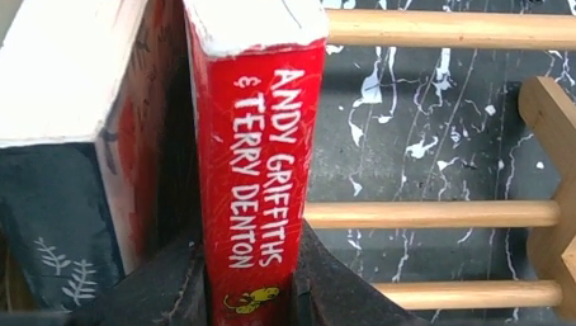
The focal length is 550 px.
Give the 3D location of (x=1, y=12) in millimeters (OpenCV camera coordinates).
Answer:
(-65, -34, 120)

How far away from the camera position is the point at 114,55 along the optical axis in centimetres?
10.2

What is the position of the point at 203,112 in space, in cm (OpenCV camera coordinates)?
(-1.2, -0.7, 7.6)

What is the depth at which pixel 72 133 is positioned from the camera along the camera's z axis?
0.282 ft

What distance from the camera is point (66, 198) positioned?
92mm

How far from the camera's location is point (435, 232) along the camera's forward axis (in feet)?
1.17

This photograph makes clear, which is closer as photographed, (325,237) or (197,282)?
(197,282)

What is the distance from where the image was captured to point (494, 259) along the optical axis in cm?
36.0

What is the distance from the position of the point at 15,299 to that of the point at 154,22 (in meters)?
0.07

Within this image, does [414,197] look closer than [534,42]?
No

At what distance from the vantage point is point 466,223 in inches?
12.36

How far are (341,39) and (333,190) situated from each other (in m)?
0.14

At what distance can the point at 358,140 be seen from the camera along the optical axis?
351 mm

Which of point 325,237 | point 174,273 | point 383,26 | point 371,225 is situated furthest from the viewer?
point 325,237

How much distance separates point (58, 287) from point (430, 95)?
0.965ft

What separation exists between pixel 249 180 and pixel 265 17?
0.03 m

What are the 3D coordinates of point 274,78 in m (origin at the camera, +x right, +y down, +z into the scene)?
(-0.002, -0.011, 0.070)

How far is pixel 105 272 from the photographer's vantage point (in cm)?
10.5

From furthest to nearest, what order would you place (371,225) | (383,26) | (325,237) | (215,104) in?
1. (325,237)
2. (371,225)
3. (383,26)
4. (215,104)

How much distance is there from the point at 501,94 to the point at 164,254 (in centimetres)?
31.4

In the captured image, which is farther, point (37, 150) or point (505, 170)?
point (505, 170)

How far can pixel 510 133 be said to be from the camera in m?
0.36
